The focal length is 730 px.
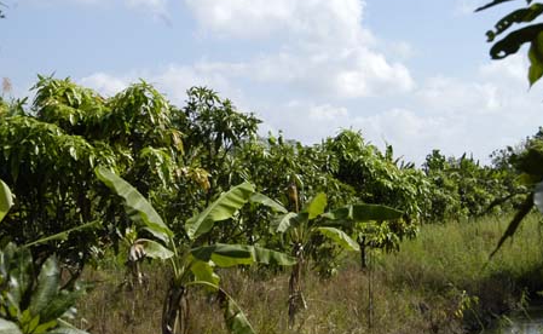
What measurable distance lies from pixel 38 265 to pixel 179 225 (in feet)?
4.98

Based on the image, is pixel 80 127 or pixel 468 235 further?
pixel 468 235

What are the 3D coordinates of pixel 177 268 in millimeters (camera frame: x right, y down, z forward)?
(-736, 789, 5652)

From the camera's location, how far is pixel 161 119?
6797 mm

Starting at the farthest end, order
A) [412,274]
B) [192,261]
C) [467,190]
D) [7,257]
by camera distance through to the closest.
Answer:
[467,190]
[412,274]
[192,261]
[7,257]

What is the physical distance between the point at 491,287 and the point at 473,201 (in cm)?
820

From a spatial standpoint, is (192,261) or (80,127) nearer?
(192,261)

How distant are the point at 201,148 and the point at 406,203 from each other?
382cm

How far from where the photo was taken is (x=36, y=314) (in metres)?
1.53

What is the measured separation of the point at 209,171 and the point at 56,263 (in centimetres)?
621

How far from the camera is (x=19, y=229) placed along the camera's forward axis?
6.61m

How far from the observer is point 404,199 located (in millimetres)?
10763

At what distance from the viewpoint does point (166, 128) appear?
274 inches

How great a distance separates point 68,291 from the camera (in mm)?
1823

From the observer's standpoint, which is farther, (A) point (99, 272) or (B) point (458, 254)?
(B) point (458, 254)

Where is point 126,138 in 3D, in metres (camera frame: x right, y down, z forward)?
(-1.38, -0.27, 6.89)

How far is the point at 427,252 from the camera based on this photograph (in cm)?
1293

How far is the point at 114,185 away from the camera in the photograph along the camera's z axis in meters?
5.40

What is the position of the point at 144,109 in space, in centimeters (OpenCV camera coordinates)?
(-116, -52, 662)

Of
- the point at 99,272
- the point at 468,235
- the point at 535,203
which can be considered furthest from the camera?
the point at 468,235

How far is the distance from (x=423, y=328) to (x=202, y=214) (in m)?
4.18

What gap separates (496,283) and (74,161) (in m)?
7.52

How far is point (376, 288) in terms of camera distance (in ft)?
32.5
